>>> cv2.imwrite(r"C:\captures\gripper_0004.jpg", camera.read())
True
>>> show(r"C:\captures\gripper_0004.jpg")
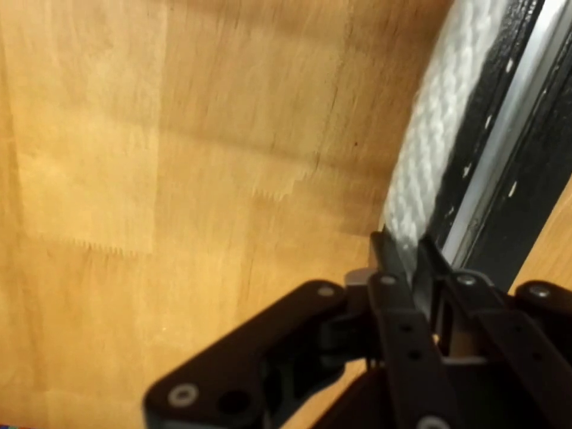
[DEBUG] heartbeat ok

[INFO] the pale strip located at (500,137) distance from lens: 0.163m
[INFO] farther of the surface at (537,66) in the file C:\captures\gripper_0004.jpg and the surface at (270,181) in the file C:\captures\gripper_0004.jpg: the surface at (270,181) in the file C:\captures\gripper_0004.jpg
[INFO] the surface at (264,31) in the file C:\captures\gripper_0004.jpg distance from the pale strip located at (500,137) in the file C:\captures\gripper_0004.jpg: 0.119m
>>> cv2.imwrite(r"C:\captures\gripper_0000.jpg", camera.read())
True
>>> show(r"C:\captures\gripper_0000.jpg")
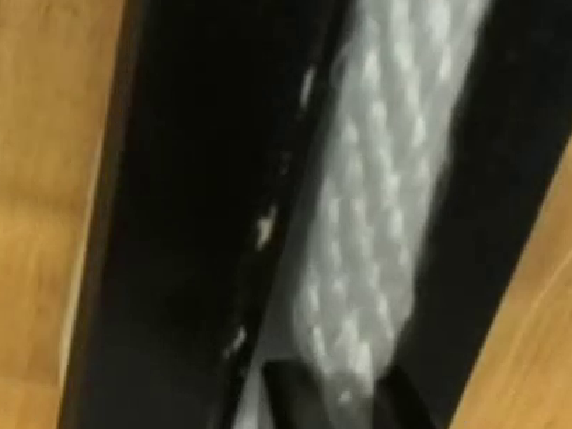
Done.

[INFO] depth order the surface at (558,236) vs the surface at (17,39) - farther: the surface at (558,236)
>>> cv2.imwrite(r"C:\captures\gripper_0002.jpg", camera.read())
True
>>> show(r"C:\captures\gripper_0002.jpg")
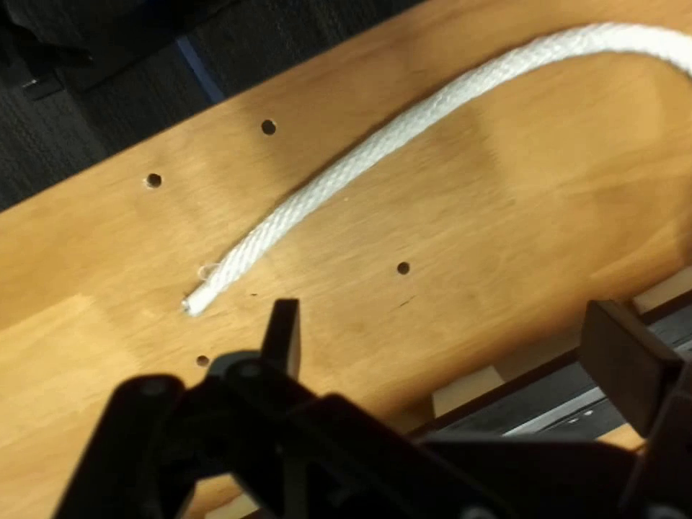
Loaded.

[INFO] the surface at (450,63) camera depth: 0.322m
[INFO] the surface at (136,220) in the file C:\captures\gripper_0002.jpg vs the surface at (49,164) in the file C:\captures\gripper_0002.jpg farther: the surface at (49,164) in the file C:\captures\gripper_0002.jpg
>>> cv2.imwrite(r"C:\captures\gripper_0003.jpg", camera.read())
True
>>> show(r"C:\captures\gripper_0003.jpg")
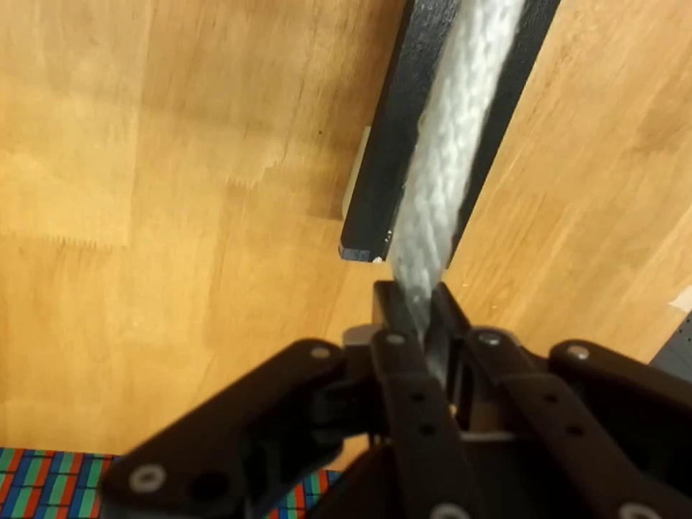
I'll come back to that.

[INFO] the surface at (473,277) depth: 0.402m
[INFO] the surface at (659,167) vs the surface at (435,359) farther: the surface at (659,167)
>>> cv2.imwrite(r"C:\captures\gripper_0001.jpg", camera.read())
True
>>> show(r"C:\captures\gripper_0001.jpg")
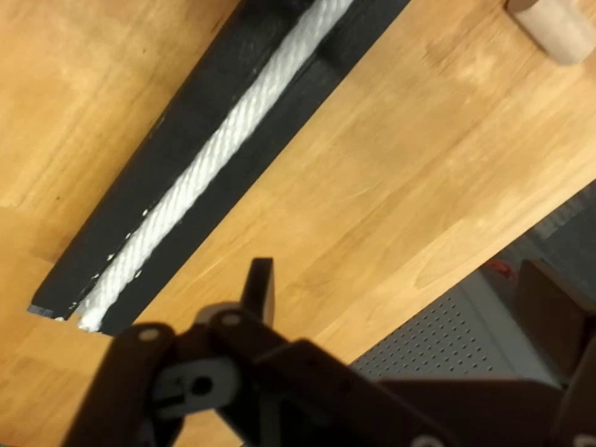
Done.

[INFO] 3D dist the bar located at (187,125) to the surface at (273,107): 0.050m
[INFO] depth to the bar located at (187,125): 0.261m
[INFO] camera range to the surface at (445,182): 0.384m
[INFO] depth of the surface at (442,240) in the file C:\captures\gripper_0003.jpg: 0.151m
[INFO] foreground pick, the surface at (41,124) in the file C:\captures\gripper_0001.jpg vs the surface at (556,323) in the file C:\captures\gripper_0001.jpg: the surface at (556,323) in the file C:\captures\gripper_0001.jpg
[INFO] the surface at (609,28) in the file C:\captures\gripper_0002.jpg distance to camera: 0.313m
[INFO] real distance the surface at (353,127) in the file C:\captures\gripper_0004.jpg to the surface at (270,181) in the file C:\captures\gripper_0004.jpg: 0.057m
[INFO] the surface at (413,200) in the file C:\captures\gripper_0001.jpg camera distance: 0.390m
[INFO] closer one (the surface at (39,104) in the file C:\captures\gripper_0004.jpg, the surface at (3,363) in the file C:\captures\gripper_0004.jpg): the surface at (39,104) in the file C:\captures\gripper_0004.jpg
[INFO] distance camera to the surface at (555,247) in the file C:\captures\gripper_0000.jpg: 0.227m
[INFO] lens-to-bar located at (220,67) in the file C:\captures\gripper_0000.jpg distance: 0.131m
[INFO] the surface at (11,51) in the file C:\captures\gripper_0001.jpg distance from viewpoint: 0.277m
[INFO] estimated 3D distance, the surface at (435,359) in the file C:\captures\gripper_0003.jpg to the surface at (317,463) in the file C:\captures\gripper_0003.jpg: 0.047m
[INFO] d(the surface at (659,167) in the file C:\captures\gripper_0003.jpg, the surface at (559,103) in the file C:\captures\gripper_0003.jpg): 0.095m
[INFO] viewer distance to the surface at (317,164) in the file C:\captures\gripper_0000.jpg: 0.135m
